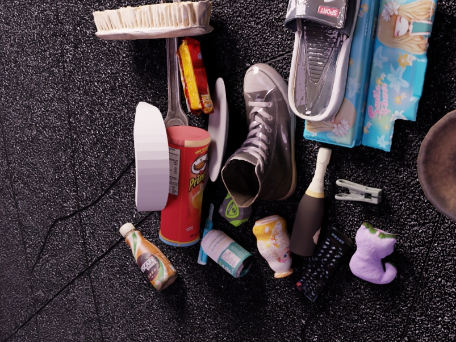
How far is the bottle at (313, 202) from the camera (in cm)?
87.4
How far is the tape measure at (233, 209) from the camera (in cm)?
98.3
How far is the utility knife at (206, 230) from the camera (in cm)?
106.5
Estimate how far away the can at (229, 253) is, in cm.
101.5
